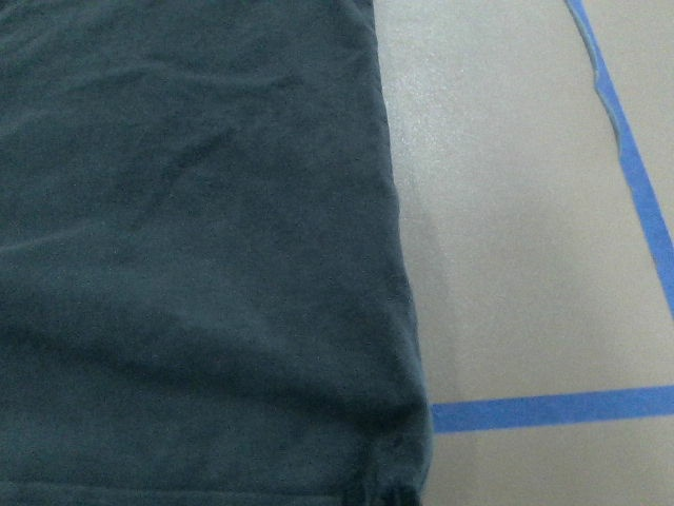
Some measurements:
Out of the surface at (580, 115) and the surface at (174, 318), the one further from the camera is the surface at (580, 115).
From the lens, the surface at (166, 451) is about 16 cm away.
Relative to the camera, the surface at (570, 249) sits at a depth of 20 cm.
